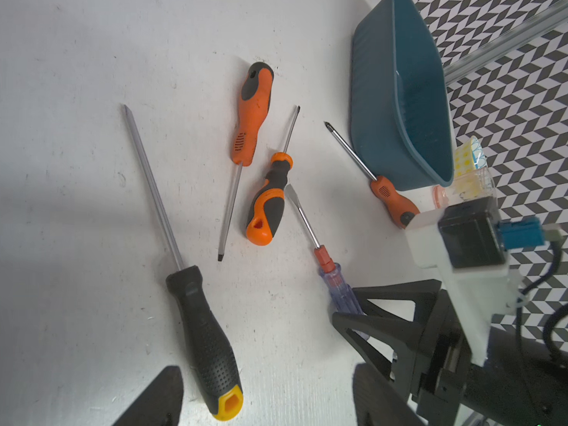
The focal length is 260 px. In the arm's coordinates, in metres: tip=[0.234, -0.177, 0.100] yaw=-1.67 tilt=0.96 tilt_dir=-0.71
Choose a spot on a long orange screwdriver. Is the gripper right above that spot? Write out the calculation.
Long orange screwdriver: pixel (250, 117)
Spot straight below the gripper: (166, 338)
Offset right in the image ≈ 0.045 m
Offset up in the image ≈ 0.150 m
Image right, in the arm's axes = (cos(yaw), sin(yaw)) = (cos(-1.67), sin(-1.67)) = (-0.099, -0.995)
Image up, in the arm's axes = (-sin(yaw), cos(yaw)) = (0.995, -0.099)
Move = offset right × image right + offset up × image up = 0.045 × (-0.099, -0.995) + 0.150 × (0.995, -0.099) = (0.145, -0.060) m
Goal = tip + move = (0.234, -0.177) + (0.145, -0.060) = (0.379, -0.237) m
Length of the move = √(0.145² + (-0.060)²) = 0.157 m
Lined up (within 0.02 m)? 0.157 ≥ 0.02, so no
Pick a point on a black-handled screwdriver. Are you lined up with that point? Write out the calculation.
Black-handled screwdriver: pixel (204, 336)
Spot straight below the gripper: (166, 338)
Offset right in the image ≈ 0.014 m
Offset up in the image ≈ 0.001 m
Image right, in the arm's axes = (cos(yaw), sin(yaw)) = (cos(-1.67), sin(-1.67)) = (-0.099, -0.995)
Image up, in the arm's axes = (-sin(yaw), cos(yaw)) = (0.995, -0.099)
Move = offset right × image right + offset up × image up = 0.014 × (-0.099, -0.995) + 0.001 × (0.995, -0.099) = (0.000, -0.014) m
Goal = tip + move = (0.234, -0.177) + (0.000, -0.014) = (0.234, -0.191) m
Length of the move = √(0.000² + (-0.014)²) = 0.014 m
Lined up (within 0.02 m)? 0.014 < 0.02, so yes
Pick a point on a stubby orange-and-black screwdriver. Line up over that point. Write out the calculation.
Stubby orange-and-black screwdriver: pixel (268, 201)
Spot straight below the gripper: (166, 338)
Offset right in the image ≈ 0.061 m
Offset up in the image ≈ 0.086 m
Image right, in the arm's axes = (cos(yaw), sin(yaw)) = (cos(-1.67), sin(-1.67)) = (-0.099, -0.995)
Image up, in the arm's axes = (-sin(yaw), cos(yaw)) = (0.995, -0.099)
Move = offset right × image right + offset up × image up = 0.061 × (-0.099, -0.995) + 0.086 × (0.995, -0.099) = (0.080, -0.069) m
Goal = tip + move = (0.234, -0.177) + (0.080, -0.069) = (0.314, -0.246) m
Length of the move = √(0.080² + (-0.069)²) = 0.106 m
Lined up before moving (within 0.02 m)? 0.106 ≥ 0.02, so no
